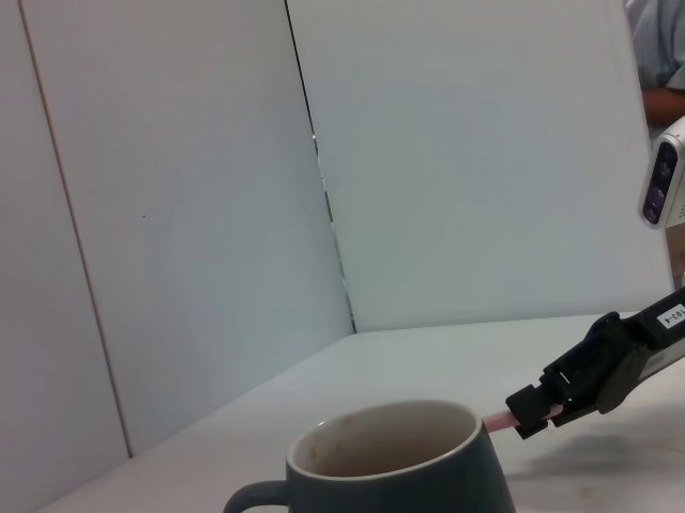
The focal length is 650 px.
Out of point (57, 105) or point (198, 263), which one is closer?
point (57, 105)

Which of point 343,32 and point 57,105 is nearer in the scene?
point 57,105

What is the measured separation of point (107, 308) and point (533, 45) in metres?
0.515

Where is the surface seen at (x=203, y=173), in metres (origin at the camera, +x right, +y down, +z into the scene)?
(-0.142, -0.093, 0.705)

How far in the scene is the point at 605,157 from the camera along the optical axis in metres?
0.696

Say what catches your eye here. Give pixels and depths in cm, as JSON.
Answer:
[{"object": "pink handle", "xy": [495, 422], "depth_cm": 38.2}]

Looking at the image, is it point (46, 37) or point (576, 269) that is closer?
point (46, 37)

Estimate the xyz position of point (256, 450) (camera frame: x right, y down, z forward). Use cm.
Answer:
(-6.5, 15.9, 54.1)

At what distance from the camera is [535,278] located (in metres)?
0.765

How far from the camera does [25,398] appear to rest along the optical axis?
51.4 centimetres

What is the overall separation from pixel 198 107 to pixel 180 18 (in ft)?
0.308

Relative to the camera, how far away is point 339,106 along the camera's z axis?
2.821 feet

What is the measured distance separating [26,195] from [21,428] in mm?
184

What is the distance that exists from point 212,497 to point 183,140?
14.72 inches

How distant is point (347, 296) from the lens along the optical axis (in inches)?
36.18

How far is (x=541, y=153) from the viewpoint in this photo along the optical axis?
2.397 feet

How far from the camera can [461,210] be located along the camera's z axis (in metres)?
0.797

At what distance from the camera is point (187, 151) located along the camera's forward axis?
0.688m
